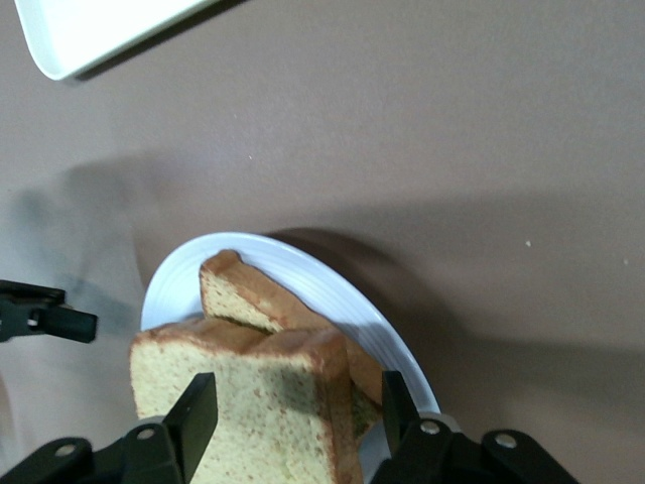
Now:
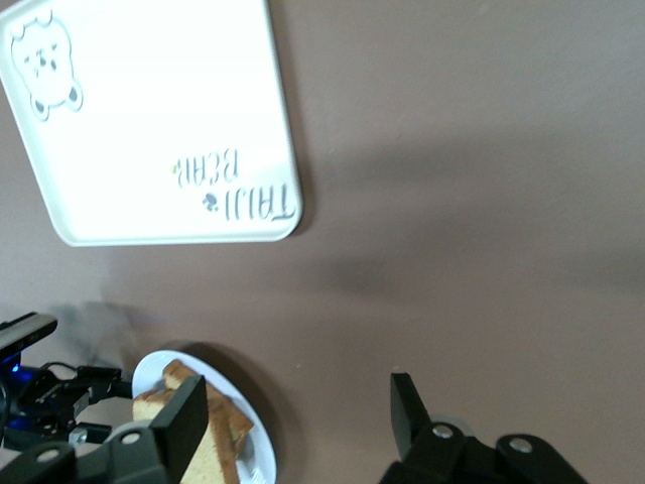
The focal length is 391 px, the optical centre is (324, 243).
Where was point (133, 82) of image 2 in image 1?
out of view
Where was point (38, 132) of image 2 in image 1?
out of view
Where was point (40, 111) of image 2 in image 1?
out of view
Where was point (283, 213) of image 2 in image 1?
out of view
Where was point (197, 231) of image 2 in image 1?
out of view
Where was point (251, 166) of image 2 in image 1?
out of view
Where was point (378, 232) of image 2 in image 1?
out of view
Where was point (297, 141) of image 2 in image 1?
out of view
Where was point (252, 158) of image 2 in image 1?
out of view
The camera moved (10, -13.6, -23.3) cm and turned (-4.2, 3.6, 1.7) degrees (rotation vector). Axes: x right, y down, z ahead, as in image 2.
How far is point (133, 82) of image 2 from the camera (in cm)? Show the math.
Same point in image 1: out of view, so can't triangulate
Estimated depth: about 37.9 cm
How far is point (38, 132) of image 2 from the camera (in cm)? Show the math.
Same point in image 1: out of view, so can't triangulate
Estimated depth: about 47.3 cm
